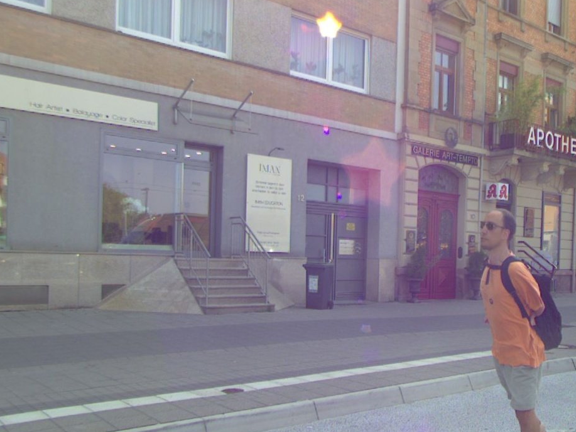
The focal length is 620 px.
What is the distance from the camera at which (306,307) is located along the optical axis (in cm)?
1391

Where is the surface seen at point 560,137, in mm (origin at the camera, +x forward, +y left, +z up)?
(20310, -9128, 2554)

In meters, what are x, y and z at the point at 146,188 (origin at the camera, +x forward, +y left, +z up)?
(19.26, 4.17, 0.76)

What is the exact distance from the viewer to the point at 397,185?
17554mm

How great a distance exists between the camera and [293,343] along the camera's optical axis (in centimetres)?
876

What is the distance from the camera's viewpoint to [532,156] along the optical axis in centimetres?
2015

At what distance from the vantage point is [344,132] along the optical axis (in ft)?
54.2

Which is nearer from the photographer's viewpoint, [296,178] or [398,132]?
[296,178]

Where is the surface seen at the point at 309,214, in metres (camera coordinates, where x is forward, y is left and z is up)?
(16.48, -0.59, 0.04)

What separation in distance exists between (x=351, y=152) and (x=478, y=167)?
504 cm

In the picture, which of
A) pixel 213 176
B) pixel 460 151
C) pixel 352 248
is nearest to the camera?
pixel 213 176

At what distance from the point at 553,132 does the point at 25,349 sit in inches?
689

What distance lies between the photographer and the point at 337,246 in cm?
1697

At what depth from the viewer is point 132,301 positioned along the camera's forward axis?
12.5m

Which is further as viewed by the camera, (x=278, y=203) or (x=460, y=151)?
(x=460, y=151)

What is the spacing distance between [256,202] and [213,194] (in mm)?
1001

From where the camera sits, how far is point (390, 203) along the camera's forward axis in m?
17.4

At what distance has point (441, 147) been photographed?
18335 mm

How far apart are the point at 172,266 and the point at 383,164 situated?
6963 millimetres

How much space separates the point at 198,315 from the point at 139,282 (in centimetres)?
191

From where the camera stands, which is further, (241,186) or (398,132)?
(398,132)

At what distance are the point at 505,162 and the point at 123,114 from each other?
11930 millimetres

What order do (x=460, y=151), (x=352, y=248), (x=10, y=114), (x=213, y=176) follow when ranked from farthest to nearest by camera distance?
(x=460, y=151), (x=352, y=248), (x=213, y=176), (x=10, y=114)
